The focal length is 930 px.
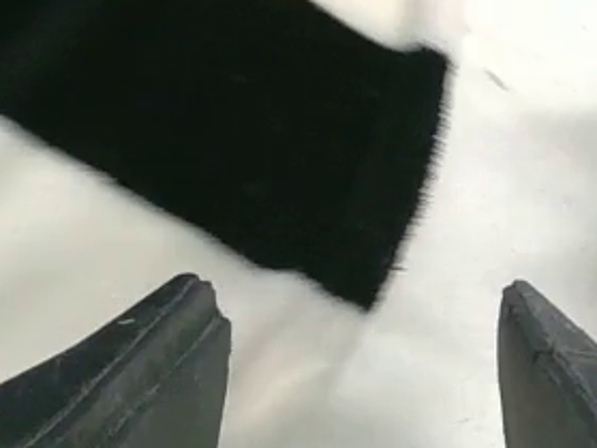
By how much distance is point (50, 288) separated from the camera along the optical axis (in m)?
0.214

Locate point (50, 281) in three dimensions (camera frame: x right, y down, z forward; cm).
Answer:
(-5.5, 1.3, 21.4)

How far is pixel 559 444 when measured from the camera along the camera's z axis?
0.300ft

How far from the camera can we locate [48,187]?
0.210 metres

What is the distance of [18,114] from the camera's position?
20.7cm

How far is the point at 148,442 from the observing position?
108 millimetres

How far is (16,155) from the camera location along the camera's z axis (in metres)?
0.207

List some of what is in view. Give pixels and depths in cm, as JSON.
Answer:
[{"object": "pillowcase", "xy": [84, 28], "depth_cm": 21.5}]

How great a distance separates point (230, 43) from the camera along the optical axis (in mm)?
230

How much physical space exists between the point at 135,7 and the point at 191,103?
0.084 feet

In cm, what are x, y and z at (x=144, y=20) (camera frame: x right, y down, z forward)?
(-3.6, -4.8, 22.1)

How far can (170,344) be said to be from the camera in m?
0.118
